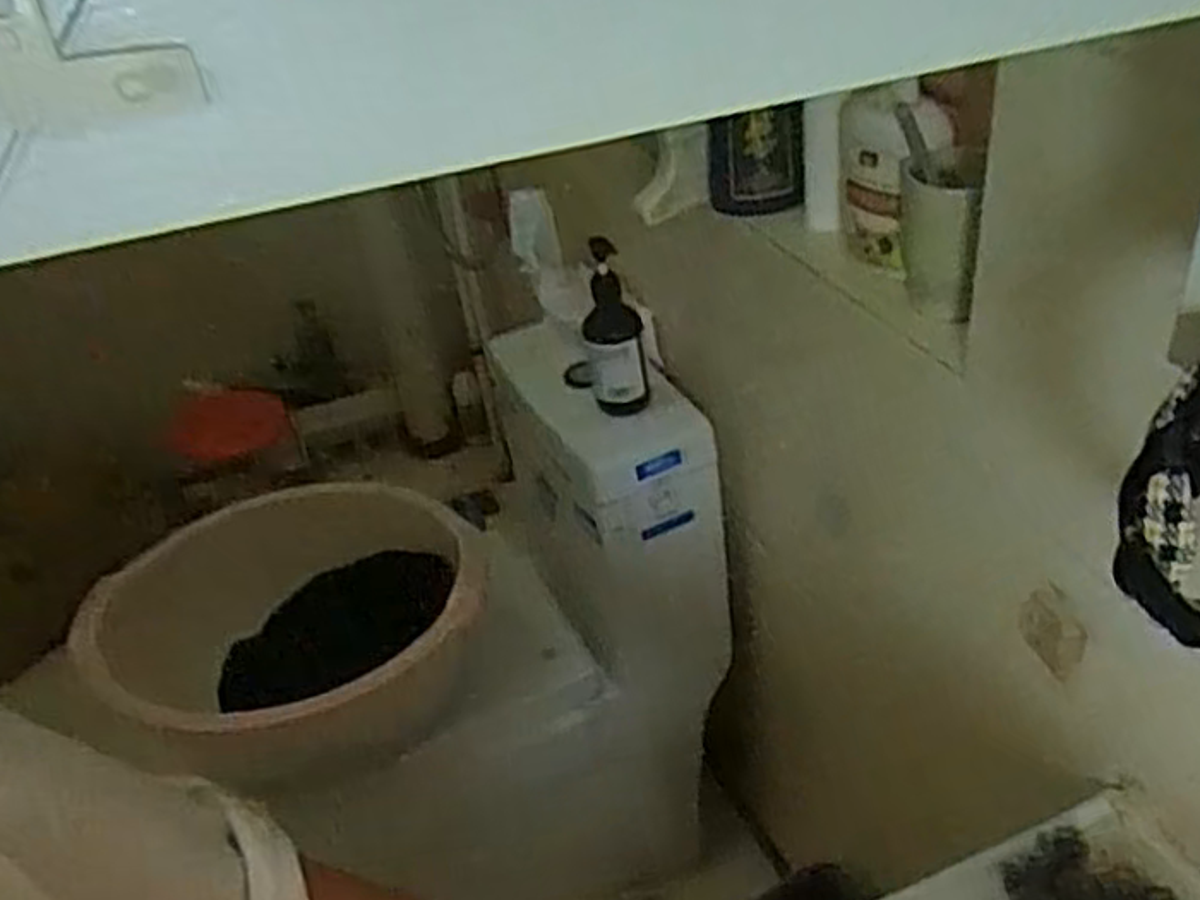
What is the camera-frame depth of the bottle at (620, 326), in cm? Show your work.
Edges: (603, 237), (622, 415)
Actual size across the line of sight ≈ 18.6 cm
Size in pixels = √((622 − 603)² + (415 − 237)²) = 179 px
Focal length ≈ 1080 px
Depth = focal length × actual size ÷ size in pixels = 1080 × 18.6 ÷ 179 = 112.2 cm
